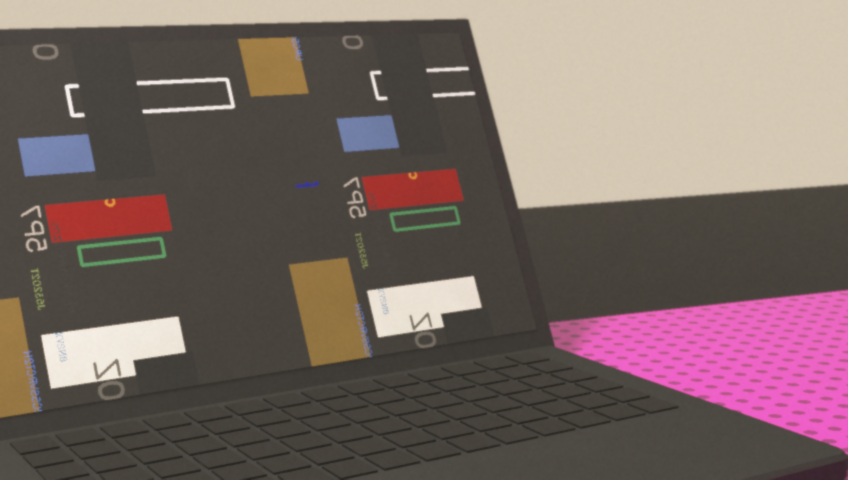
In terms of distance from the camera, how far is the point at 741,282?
386.8cm

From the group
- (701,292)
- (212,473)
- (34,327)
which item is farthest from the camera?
(701,292)

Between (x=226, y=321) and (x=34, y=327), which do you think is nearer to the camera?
(x=34, y=327)

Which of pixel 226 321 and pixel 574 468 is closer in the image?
pixel 574 468

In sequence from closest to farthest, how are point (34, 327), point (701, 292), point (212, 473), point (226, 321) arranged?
point (212, 473), point (34, 327), point (226, 321), point (701, 292)

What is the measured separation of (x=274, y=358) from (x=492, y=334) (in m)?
0.121

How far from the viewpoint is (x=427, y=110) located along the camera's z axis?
0.724 meters

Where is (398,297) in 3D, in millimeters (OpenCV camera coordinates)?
(-13, 28, 682)

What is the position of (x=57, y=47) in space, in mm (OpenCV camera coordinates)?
(-169, -89, 636)

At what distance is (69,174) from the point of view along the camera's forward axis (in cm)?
62.1

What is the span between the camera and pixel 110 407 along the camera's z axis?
598 mm

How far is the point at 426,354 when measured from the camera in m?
0.680

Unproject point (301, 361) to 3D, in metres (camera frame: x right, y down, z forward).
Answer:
(-0.057, 0.057, 0.647)

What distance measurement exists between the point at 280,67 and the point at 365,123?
52 millimetres

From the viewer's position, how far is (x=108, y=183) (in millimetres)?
628

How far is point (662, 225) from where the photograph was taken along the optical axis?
15.766ft

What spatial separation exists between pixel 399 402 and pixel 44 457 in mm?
156

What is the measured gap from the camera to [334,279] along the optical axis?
0.668m

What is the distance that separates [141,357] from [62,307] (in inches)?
1.60

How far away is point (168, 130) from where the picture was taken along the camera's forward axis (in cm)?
65.0

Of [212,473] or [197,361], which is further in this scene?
[197,361]

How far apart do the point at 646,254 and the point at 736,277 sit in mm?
409

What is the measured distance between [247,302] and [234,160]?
0.070 meters
